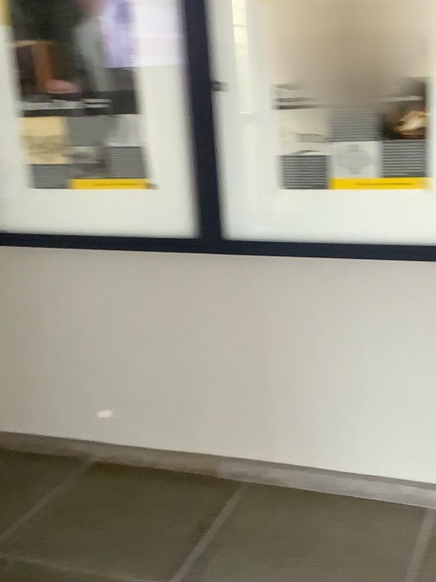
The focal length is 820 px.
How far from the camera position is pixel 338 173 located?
263 centimetres

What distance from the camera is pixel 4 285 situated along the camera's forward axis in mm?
3378

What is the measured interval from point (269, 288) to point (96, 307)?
28.6 inches

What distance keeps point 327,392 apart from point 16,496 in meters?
1.21

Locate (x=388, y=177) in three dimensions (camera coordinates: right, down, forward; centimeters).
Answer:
(54, -36, 257)

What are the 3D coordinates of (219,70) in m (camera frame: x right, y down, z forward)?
(0.01, -0.72, 2.67)

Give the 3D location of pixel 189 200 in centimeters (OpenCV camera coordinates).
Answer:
(-10, -32, 287)

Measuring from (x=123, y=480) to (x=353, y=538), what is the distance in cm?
93

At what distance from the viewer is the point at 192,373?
3086 millimetres

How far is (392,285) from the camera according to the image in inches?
106

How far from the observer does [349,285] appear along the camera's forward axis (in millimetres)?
2756

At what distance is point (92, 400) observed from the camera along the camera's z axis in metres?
3.31

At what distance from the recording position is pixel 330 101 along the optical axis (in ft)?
8.49

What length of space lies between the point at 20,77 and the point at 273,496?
176 centimetres

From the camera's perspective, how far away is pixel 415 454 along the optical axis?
2.81 metres

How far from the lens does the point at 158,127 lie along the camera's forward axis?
287 cm

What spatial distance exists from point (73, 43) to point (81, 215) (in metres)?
0.63
